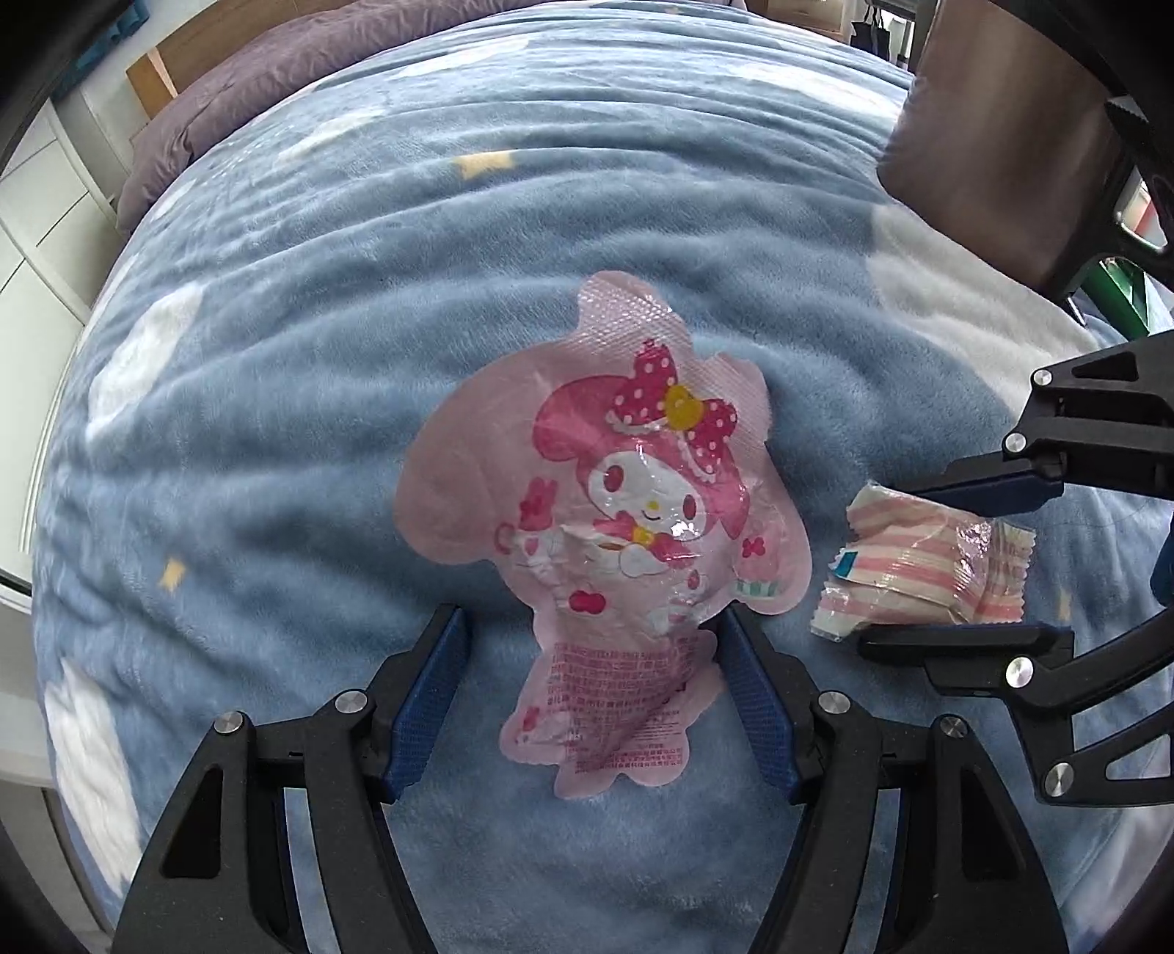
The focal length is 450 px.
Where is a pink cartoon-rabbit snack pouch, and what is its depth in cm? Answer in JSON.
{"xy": [601, 461], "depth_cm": 9.1}
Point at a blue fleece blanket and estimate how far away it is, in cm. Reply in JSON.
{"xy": [409, 223], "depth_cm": 15.4}
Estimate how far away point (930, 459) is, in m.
0.11
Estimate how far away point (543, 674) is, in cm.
9.1
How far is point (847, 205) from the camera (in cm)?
14.6
